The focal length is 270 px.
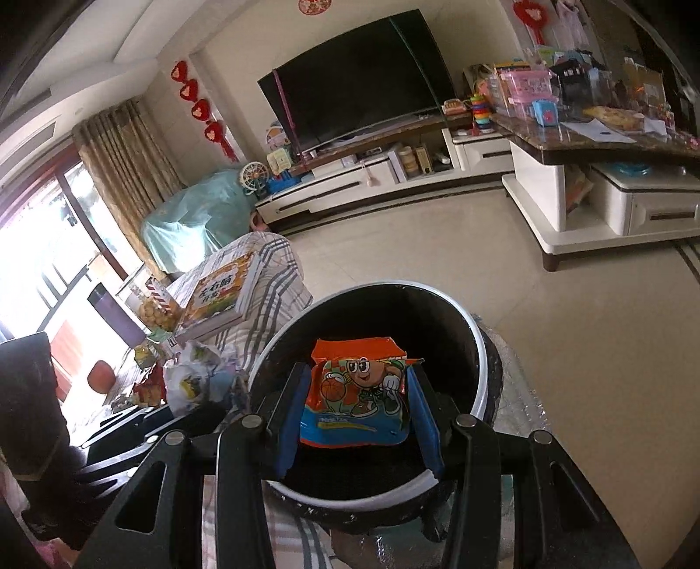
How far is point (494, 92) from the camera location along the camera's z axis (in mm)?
821

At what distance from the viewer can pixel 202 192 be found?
6.266 feet

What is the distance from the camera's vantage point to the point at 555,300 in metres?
0.694

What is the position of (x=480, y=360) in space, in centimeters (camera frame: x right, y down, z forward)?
(7.9, 3.9, 15.5)

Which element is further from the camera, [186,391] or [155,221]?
[155,221]

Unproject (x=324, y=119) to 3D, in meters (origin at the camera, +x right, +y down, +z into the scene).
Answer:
(-0.210, -1.212, 1.513)

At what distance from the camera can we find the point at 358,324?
28.1 centimetres

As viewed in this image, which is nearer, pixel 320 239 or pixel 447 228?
pixel 447 228

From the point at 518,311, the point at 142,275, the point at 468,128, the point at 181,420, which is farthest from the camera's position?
the point at 468,128

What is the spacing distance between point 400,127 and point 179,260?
2012mm

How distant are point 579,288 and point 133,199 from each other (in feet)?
10.623

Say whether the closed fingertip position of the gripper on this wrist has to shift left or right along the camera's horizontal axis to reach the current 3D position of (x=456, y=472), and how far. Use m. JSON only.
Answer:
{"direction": "right", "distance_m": 0.029}

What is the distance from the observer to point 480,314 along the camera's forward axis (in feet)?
2.655

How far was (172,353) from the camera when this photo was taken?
0.369 metres

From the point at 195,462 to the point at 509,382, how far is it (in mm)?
493

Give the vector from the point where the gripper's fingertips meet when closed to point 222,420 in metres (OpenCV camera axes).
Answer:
(-0.084, 0.039, 0.013)

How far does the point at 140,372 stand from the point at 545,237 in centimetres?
121.4

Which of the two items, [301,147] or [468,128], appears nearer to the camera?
[468,128]

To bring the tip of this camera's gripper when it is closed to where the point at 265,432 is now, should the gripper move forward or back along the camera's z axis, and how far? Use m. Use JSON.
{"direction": "back", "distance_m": 0.053}

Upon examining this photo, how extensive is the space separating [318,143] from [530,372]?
1.824 meters

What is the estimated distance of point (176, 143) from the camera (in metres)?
2.030

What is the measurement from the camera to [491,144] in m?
1.176

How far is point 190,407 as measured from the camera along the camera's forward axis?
5.45 inches

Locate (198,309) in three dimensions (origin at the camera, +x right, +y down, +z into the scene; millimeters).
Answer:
(-275, 16, 416)

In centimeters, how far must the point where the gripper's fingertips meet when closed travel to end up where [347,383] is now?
1.0

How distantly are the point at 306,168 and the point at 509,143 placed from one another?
51.82 inches

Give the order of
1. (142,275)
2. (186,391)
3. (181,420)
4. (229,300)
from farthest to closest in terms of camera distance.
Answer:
(142,275) > (229,300) > (186,391) > (181,420)
